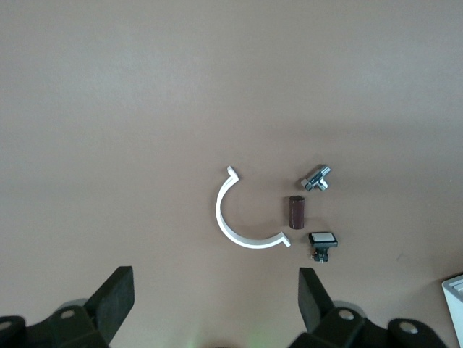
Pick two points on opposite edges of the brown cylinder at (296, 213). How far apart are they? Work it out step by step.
Real size: about 6.6 cm
Opposite edges: (296, 196), (296, 229)
Size in pixels = 229 - 196 = 33 px
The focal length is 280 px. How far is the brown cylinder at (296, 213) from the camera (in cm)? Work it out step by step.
Distance = focal length * real size / size in pixels = 280 * 6.6 / 33 = 56.0 cm
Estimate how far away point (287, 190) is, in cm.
55.7
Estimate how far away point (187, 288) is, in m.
0.62
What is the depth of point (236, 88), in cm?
50.7
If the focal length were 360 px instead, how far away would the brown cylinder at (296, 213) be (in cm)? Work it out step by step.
Distance = focal length * real size / size in pixels = 360 * 6.6 / 33 = 72.0 cm
